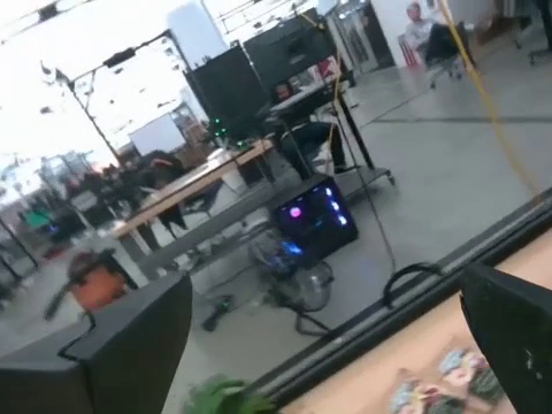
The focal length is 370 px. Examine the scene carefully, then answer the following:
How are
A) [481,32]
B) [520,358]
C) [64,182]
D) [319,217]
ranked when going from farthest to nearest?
[481,32] → [64,182] → [319,217] → [520,358]

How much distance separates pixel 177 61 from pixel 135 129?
64.3cm

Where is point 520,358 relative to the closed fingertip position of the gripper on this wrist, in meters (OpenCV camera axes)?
(0.039, 0.013, -0.030)

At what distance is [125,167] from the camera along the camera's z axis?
3142mm

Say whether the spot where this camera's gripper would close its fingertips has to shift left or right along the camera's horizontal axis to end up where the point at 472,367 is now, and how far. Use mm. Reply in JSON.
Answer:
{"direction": "right", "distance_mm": 181}

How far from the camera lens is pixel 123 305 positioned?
7.9 centimetres

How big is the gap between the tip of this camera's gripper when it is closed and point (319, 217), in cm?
235.9

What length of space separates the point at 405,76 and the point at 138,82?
3.537 meters

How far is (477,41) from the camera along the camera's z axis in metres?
4.806

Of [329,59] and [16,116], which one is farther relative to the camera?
[16,116]

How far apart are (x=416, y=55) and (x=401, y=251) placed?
375.0 centimetres

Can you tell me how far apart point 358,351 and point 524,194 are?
79.71 inches

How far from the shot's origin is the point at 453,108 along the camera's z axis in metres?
3.939

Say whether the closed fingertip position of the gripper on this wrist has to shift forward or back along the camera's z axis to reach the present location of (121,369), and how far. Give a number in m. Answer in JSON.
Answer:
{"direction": "back", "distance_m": 0.039}

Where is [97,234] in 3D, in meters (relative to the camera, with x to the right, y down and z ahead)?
(-1.648, 0.250, 3.485)

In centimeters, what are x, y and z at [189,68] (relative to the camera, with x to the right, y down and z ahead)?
(-67.5, -108.1, 293.5)

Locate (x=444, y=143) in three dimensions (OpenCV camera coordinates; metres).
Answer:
(1.490, -0.564, 3.234)

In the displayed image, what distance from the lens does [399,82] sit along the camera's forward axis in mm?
4963

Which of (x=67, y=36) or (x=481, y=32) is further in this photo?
(x=481, y=32)

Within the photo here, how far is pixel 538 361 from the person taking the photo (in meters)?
0.073

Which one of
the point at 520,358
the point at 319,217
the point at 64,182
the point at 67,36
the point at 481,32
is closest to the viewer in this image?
the point at 520,358

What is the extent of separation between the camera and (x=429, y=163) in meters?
3.014

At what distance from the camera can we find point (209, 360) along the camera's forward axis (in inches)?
84.04

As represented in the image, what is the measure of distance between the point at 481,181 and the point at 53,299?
3.869m

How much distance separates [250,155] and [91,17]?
1.632 meters

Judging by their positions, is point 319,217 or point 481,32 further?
point 481,32

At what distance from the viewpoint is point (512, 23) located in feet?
15.542
